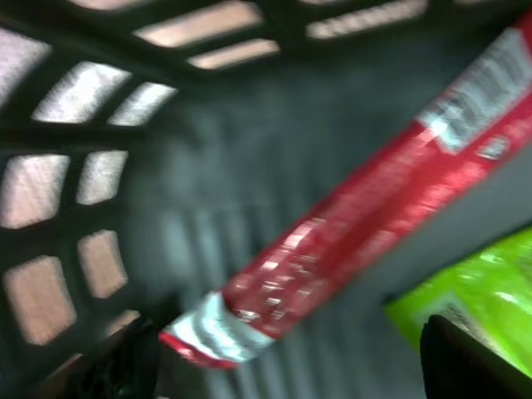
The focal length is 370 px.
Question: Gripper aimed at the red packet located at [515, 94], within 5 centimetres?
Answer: No

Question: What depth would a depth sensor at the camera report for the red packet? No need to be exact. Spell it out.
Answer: Ten centimetres

